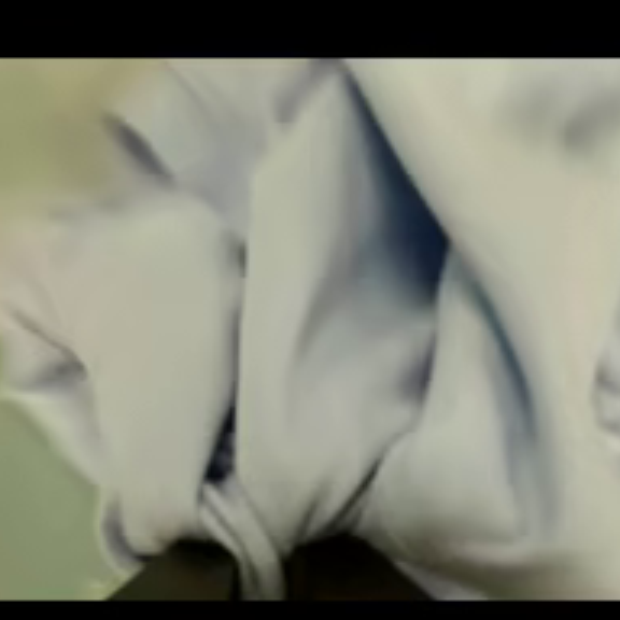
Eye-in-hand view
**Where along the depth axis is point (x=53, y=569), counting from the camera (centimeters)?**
Point (x=53, y=569) has a depth from the camera of 31.9 centimeters.

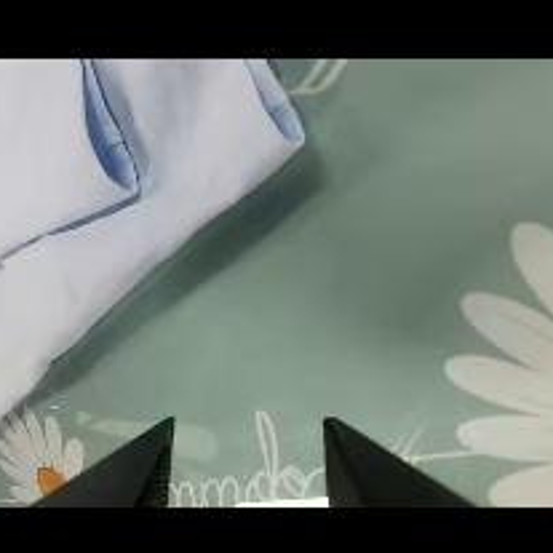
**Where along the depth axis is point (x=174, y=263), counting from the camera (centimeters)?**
Point (x=174, y=263) has a depth from the camera of 23.7 centimeters.

